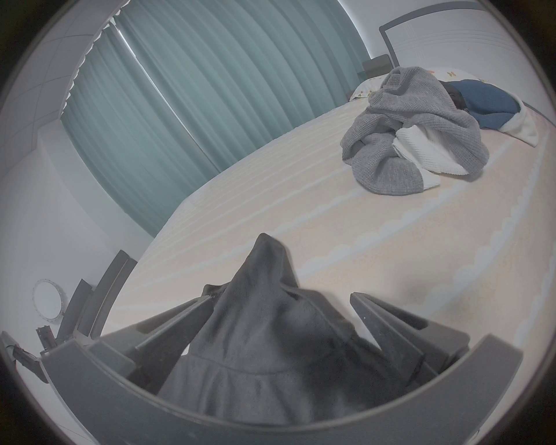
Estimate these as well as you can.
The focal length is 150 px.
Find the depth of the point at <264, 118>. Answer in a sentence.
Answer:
The point at <264, 118> sits 108.9cm from the camera.
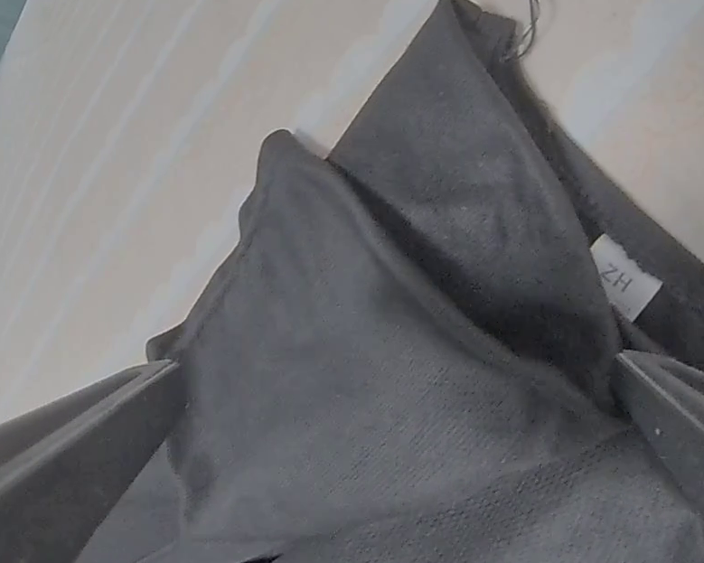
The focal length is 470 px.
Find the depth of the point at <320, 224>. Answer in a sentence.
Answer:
The point at <320, 224> sits 16.8cm from the camera.
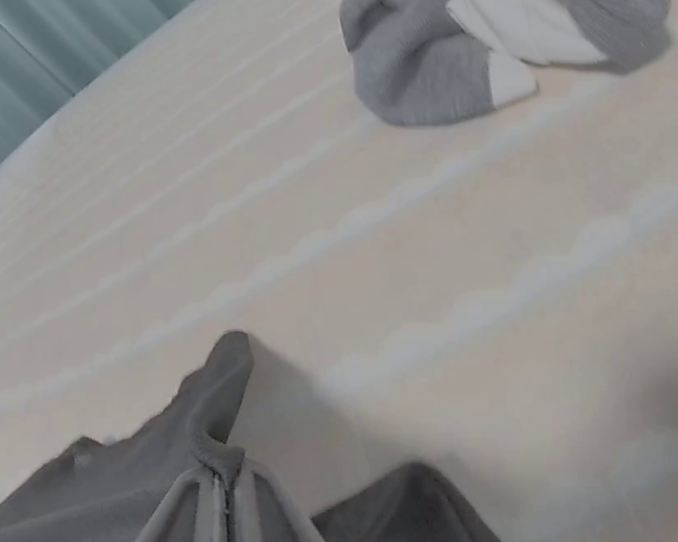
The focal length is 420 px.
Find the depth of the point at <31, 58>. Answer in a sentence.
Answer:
The point at <31, 58> sits 109.3cm from the camera.
